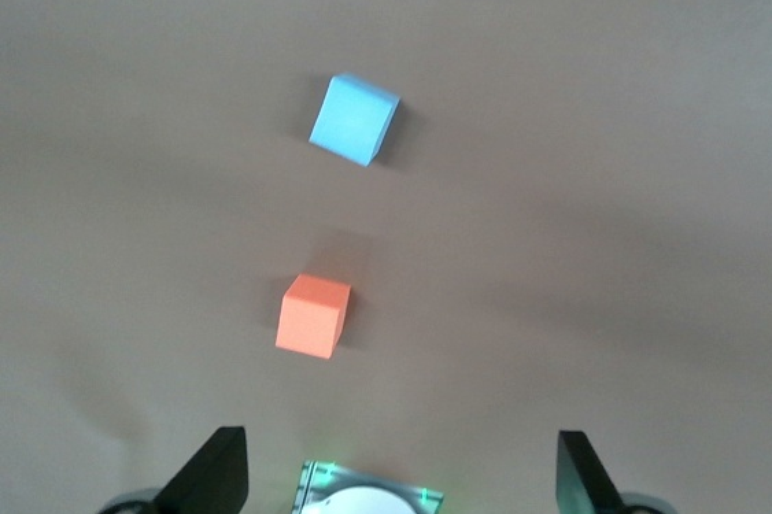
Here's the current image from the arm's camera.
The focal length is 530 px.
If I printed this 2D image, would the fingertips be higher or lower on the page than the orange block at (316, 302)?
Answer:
lower
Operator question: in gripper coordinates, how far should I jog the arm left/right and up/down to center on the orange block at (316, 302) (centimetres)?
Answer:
left by 11.9 centimetres, down by 4.3 centimetres
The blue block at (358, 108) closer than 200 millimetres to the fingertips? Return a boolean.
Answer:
false
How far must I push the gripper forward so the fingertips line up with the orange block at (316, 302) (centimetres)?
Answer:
approximately 39.7 centimetres
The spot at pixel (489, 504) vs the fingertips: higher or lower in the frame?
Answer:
lower
